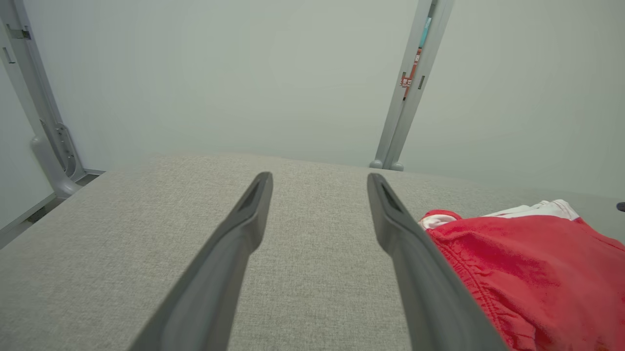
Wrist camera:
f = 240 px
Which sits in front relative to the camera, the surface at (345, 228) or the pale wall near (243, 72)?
surface at (345, 228)
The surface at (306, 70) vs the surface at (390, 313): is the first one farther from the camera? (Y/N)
Y
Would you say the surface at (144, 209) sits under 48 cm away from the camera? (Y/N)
Y
